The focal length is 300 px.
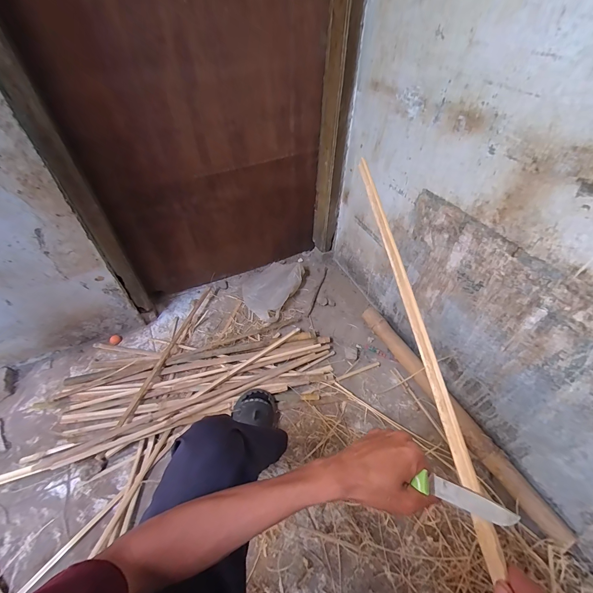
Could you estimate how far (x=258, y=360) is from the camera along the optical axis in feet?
3.693

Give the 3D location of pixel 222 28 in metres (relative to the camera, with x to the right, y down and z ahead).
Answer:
(-0.207, -0.747, 0.852)

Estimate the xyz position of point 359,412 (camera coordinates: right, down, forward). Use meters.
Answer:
(0.216, 0.398, 1.033)

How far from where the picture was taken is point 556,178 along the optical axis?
1.941 ft

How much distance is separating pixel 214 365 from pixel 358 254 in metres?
0.758

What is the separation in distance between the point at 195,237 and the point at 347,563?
119.5cm

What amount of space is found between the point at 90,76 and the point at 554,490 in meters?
1.636

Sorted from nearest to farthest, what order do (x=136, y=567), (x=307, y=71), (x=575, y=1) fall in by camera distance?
(x=136, y=567) < (x=575, y=1) < (x=307, y=71)

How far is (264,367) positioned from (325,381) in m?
0.231

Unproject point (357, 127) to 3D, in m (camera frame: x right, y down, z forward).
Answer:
(0.212, -0.594, 1.071)

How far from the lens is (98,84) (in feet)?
2.588

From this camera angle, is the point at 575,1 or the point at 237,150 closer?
the point at 575,1

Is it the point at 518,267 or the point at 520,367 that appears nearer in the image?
the point at 518,267

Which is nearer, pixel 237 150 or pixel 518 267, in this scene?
pixel 518 267

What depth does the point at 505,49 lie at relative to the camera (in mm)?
601

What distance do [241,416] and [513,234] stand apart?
34.81 inches

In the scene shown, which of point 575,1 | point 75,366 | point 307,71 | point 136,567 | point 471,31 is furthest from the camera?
point 75,366

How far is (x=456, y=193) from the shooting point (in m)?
0.799

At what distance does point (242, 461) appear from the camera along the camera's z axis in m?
0.450

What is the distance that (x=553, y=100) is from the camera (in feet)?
1.839

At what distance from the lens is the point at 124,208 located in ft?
3.323

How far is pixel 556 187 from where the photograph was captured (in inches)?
23.42

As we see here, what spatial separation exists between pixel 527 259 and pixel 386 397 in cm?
62.1
